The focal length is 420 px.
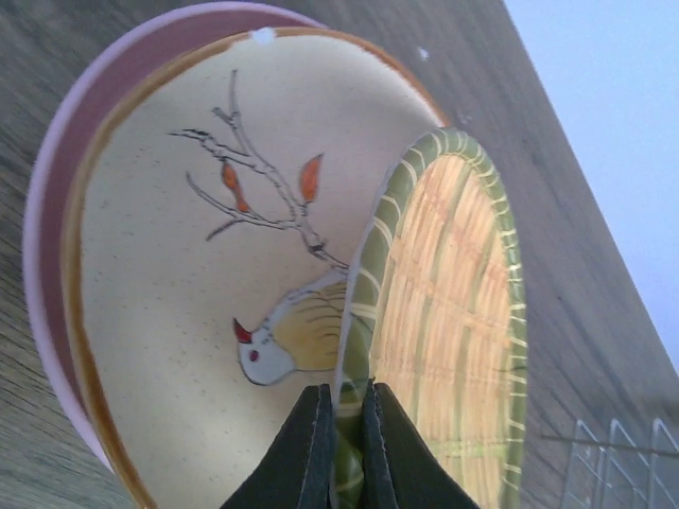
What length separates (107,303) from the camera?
0.105m

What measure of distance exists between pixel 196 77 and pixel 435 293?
105 mm

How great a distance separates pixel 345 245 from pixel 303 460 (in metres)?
0.117

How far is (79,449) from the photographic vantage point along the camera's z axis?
0.128 meters

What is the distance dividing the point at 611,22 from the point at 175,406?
450 mm

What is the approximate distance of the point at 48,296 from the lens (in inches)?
4.49

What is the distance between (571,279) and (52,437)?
0.451 meters

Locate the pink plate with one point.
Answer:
[48,212]

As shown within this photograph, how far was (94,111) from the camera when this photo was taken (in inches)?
4.56

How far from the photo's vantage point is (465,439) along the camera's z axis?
0.161 metres

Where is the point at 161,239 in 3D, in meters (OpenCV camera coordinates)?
(-0.052, -0.005, 0.119)

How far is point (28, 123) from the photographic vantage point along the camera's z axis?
127 mm

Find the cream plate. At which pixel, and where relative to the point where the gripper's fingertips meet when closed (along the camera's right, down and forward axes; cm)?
(180,276), offset (-4.9, -2.9, 2.9)

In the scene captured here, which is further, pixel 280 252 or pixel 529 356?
pixel 529 356

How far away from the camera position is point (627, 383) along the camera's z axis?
0.541m

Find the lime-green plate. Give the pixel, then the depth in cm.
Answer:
(456, 318), 16.1 cm

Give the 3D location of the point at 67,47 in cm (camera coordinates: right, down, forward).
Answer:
(-9.2, -7.0, 13.6)

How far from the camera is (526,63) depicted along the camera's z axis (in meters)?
0.405

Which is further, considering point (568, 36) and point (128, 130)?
point (568, 36)

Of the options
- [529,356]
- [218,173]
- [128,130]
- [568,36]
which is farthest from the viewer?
[568,36]
